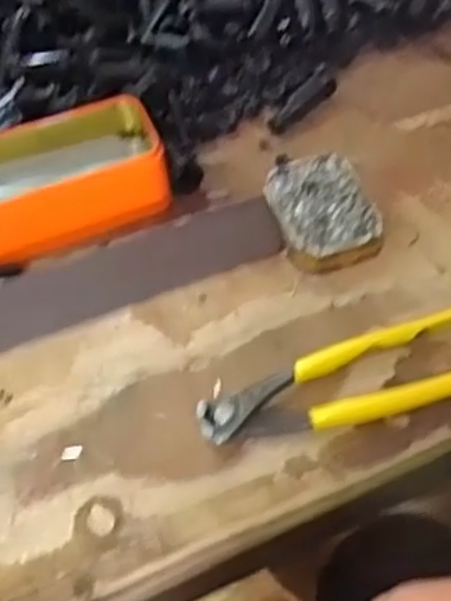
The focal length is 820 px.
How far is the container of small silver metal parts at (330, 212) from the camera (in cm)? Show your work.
Edge pixels: (323, 153), (323, 272)
Real size ≈ 7.8 cm
Size in the image = 272 - 153 = 119 px
Distance = focal length × real size / size in the image = 820 × 7.8 / 119 = 53.7 cm
